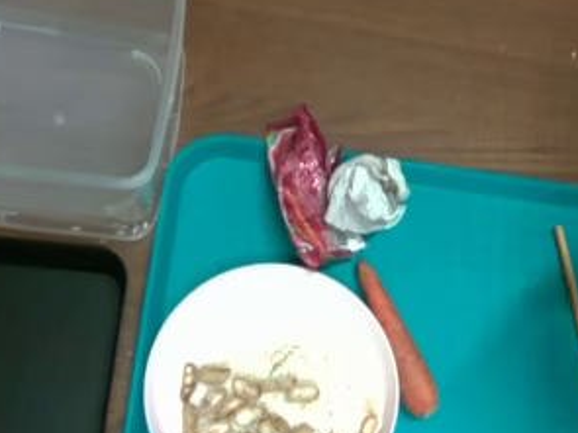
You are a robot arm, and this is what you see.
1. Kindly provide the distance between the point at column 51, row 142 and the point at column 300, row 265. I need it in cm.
22.5 cm
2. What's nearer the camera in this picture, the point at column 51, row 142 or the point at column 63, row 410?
The point at column 63, row 410
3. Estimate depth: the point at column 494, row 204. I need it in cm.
55.6 cm
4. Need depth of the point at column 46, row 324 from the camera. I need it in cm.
47.9 cm
